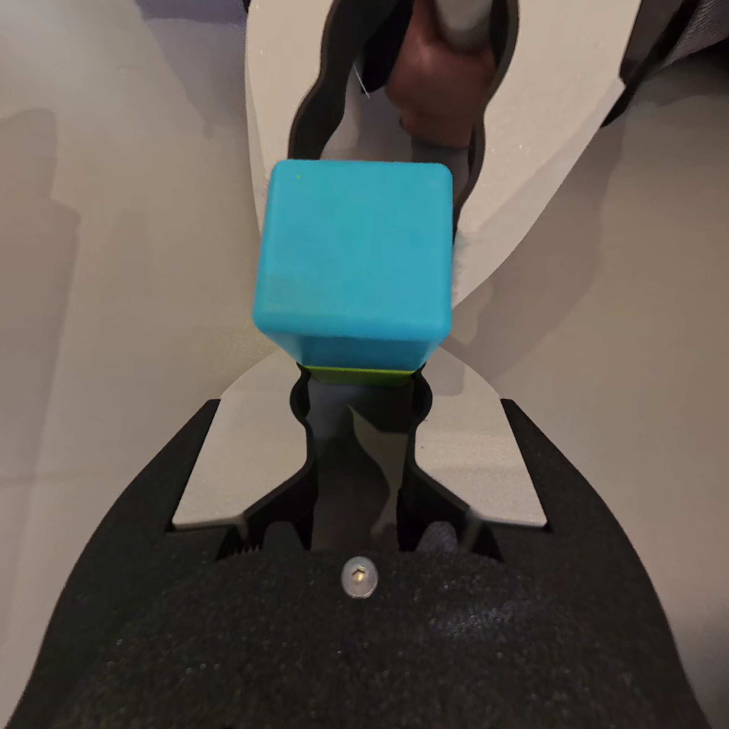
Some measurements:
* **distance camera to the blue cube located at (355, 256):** 6 centimeters
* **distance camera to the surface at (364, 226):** 7 centimeters
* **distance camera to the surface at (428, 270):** 6 centimeters
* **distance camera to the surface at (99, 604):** 5 centimeters
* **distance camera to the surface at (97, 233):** 16 centimeters
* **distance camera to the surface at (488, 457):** 7 centimeters
